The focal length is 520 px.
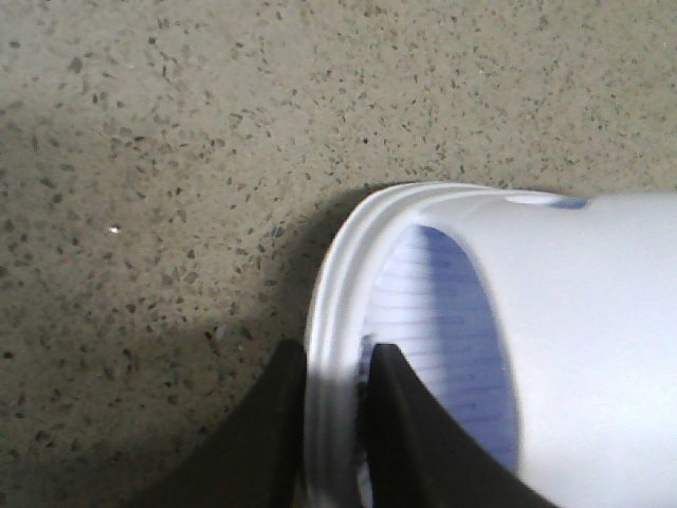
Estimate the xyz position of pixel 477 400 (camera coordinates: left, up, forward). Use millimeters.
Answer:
(-37, -45, 139)

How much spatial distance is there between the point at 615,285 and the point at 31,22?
16.2 cm

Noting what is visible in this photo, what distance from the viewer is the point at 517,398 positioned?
0.402 ft

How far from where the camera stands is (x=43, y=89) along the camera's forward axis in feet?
0.41

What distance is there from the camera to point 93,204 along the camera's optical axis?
0.13 metres

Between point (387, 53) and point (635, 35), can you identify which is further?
point (635, 35)

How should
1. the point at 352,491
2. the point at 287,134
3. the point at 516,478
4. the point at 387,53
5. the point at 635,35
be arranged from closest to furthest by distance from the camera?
the point at 516,478 → the point at 352,491 → the point at 287,134 → the point at 387,53 → the point at 635,35

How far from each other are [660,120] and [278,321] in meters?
0.22

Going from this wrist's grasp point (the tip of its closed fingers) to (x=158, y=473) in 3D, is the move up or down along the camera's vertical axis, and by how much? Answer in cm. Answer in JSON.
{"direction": "down", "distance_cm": 2.2}

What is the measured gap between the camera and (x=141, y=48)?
0.456 ft

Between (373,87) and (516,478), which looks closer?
(516,478)

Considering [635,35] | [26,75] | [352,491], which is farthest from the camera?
[635,35]

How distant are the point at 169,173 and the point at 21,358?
0.05 m

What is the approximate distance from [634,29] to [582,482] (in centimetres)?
22.6

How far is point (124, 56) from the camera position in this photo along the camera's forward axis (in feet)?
0.45

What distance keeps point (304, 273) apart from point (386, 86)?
2.84 inches

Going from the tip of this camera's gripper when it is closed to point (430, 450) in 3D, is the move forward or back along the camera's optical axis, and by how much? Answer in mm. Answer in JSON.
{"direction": "back", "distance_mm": 42}

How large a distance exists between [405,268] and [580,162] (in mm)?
119

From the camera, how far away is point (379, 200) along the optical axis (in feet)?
0.47

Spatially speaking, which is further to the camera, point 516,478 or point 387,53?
point 387,53

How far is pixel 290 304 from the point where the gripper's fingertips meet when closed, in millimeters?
34

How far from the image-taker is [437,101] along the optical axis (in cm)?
18.6

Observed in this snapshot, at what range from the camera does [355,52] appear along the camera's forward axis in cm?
17.3

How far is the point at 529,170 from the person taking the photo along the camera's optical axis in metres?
0.20

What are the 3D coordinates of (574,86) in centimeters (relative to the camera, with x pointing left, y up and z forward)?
(-10.2, 6.3, 22.7)

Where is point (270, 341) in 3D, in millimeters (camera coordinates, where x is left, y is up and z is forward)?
(19, -29, 140)

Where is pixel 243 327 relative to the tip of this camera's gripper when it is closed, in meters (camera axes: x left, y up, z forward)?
(0.025, 0.008, 0.021)
